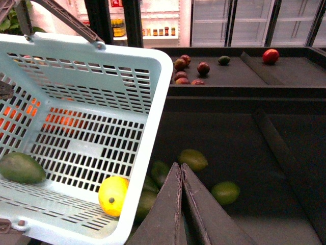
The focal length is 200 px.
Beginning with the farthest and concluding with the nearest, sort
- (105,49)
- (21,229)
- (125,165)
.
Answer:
1. (125,165)
2. (105,49)
3. (21,229)

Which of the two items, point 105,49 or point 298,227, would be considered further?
point 298,227

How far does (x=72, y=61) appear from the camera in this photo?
1.146ft

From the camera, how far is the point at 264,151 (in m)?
0.705

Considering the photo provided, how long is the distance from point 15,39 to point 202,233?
16.49 inches

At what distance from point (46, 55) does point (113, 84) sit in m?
0.122

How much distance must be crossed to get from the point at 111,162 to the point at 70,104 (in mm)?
186

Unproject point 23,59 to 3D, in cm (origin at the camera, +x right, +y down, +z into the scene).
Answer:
(-27.2, -12.7, 39.0)

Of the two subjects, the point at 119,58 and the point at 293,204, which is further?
the point at 293,204

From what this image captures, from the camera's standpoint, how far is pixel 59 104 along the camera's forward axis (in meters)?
0.508

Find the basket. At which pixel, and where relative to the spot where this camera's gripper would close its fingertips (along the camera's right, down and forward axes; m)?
[153, 132], offset (-0.021, -0.013, 0.160)

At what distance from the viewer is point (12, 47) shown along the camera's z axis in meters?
0.351

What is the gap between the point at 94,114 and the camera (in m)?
0.495

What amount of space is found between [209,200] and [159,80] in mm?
225

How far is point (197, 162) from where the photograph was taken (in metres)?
0.522

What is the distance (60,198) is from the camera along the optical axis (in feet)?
1.221

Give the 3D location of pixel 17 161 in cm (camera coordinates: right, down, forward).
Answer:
(-29.0, 7.3, 40.0)

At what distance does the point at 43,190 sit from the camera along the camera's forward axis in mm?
403
